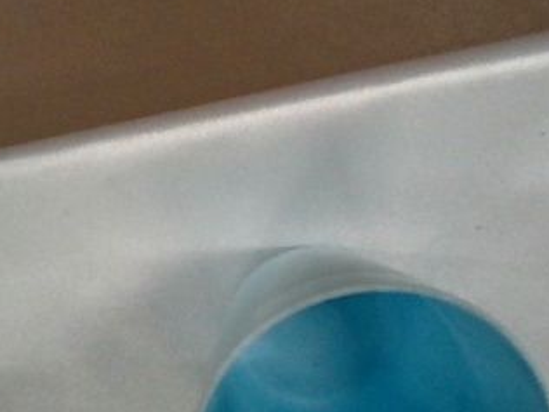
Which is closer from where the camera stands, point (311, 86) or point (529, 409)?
point (529, 409)

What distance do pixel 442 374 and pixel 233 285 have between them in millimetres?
66

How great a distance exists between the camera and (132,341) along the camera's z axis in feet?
0.68

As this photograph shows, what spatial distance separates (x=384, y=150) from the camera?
0.674 feet

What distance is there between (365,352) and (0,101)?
137mm

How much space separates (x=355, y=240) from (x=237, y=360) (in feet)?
0.17

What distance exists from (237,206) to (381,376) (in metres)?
0.07

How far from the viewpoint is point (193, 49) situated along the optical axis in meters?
0.20

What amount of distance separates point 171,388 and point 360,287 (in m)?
0.07

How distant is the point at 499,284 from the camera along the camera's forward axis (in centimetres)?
21.7

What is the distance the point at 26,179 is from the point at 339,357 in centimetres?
11.1

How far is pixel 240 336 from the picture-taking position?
0.20 meters

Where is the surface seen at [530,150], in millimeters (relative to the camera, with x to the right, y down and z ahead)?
(78, -17, 211)

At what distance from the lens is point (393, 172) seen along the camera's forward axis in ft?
0.68

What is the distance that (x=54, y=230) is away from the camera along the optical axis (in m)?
0.20

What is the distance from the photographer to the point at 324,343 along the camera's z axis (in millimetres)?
213

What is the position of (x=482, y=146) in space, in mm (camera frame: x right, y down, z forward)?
(63, -18, 209)

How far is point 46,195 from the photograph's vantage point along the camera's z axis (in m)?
0.20

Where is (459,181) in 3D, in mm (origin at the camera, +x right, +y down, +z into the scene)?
(56, -7, 210)

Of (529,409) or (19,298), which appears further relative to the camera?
(19,298)

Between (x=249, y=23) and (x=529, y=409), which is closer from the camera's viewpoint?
(x=529, y=409)
